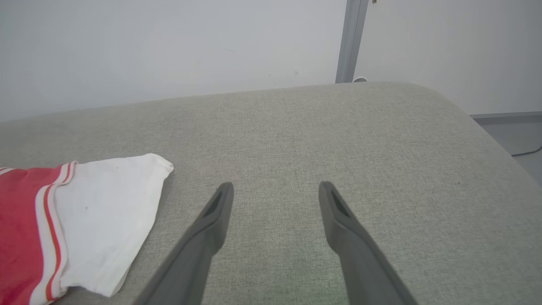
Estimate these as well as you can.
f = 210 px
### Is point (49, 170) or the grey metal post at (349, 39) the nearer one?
Point (49, 170) is closest.

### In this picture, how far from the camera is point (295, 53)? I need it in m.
About 0.499 m.

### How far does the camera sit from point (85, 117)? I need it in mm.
Close to 339 mm.

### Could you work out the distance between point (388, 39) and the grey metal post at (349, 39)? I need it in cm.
About 11.0 cm, straight-line.

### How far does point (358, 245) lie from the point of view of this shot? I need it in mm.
Maybe 72 mm.

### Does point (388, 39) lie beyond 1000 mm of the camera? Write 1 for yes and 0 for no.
0

